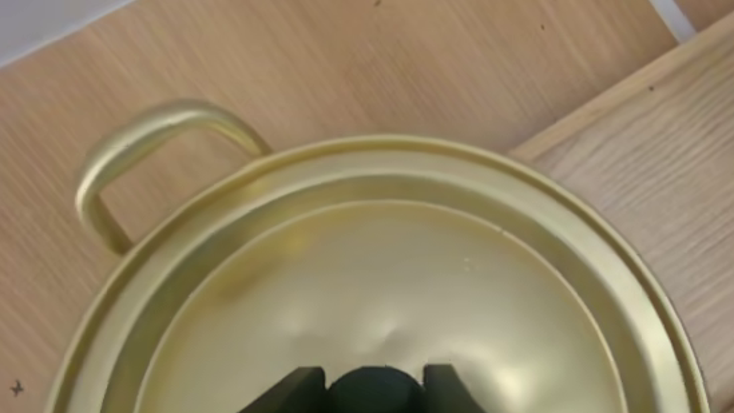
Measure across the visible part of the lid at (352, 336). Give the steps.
Actual span ≈ 17.9 cm
Edges: (95, 304), (699, 379)
Apparent span = √((699 − 95)² + (379 − 304)²) = 609 px
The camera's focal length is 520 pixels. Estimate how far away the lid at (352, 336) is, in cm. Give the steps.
Depth = focal length × actual span / apparent span = 520 × 17.9 / 609 = 15.3 cm
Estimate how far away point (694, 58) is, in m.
0.25
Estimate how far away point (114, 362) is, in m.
0.14
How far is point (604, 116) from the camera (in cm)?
24.6
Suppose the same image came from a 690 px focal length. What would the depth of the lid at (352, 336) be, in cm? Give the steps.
Depth = focal length × actual span / apparent span = 690 × 17.9 / 609 = 20.3 cm
